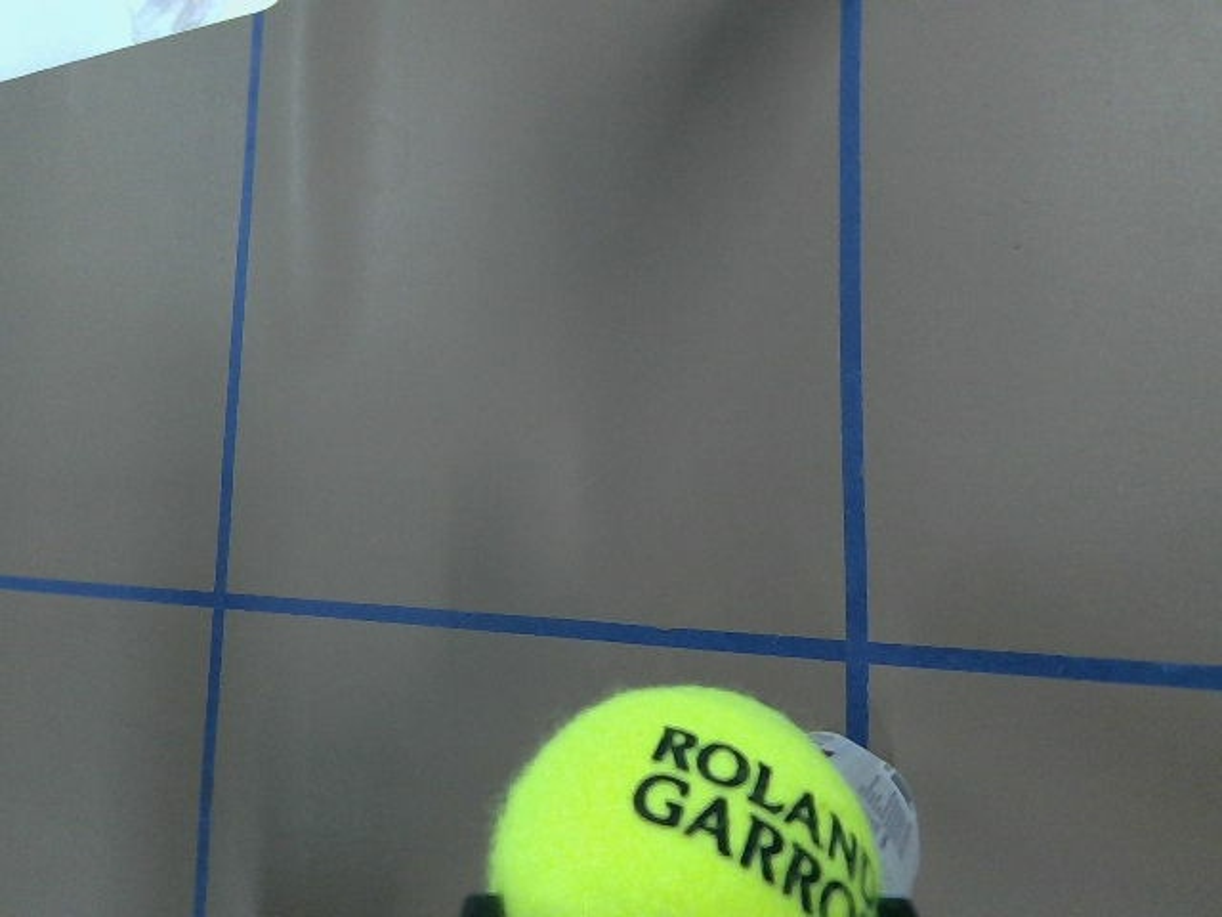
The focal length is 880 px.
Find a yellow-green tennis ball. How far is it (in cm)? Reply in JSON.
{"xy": [684, 801], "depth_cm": 13.2}
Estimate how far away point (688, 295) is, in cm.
46.2
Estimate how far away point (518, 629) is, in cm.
48.4
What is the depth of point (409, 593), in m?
0.515
